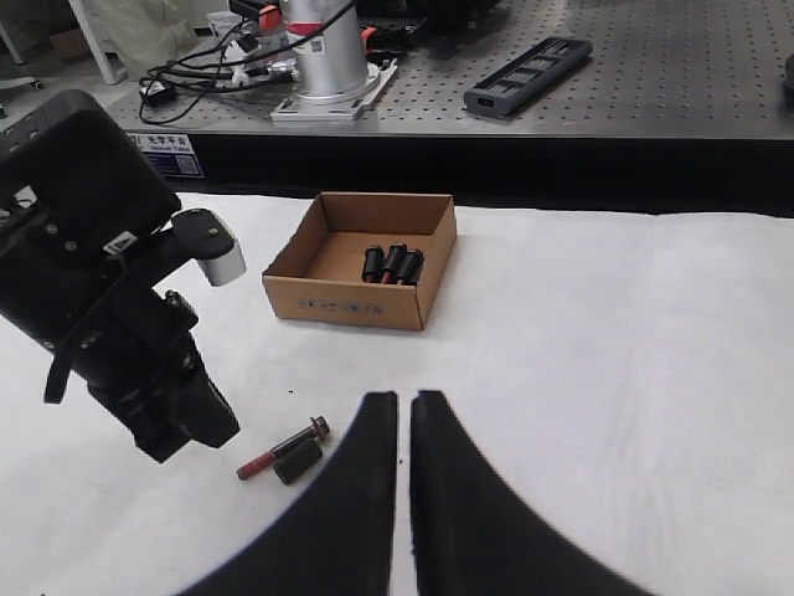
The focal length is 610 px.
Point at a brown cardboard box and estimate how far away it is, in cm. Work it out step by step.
Location: (341, 304)
Opposite edges: (281, 250), (447, 264)
Apparent size = sqrt((447 - 281)**2 + (264 - 250)**2) = 167 px
True size ~ 16.0 cm
Depth = focal length * true size / apparent size = 610 * 16.0 / 167 = 58.4 cm
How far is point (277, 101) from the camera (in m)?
0.855
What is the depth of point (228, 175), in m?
0.860
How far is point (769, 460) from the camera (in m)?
0.390
